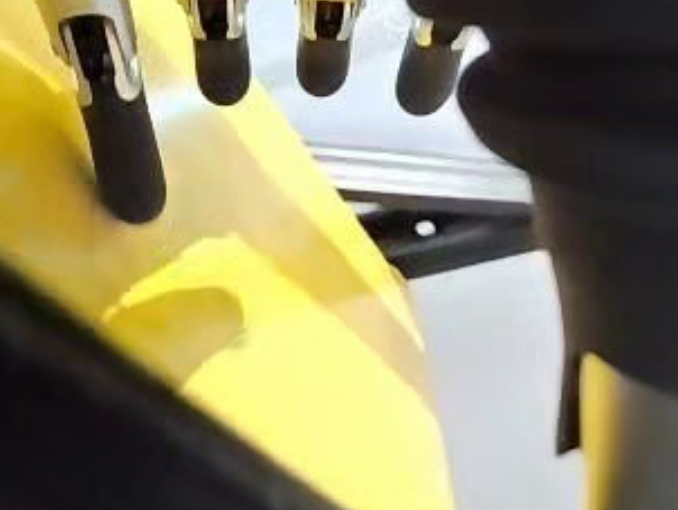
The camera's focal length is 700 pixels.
[request] What's the front-to-back distance from point (474, 12) to point (34, 371), relative to the camera (centimeters)?
[reply] ~4.4 cm.
[request] What's the front-to-back distance from point (611, 506) to point (160, 194), relative to the camera (centimeters)?
[reply] ~6.4 cm.
[request] What's the front-to-back distance from point (81, 68) to point (156, 344), relative to the camera (centimeters)?
[reply] ~2.3 cm.
[request] Compute the depth of point (602, 338) in camera coordinates. In centimeters, please.
[reply] ~6.9 cm.
[request] Estimate the true distance between point (160, 194) and point (474, 12). In centimeters, please.
[reply] ~9.8 cm.
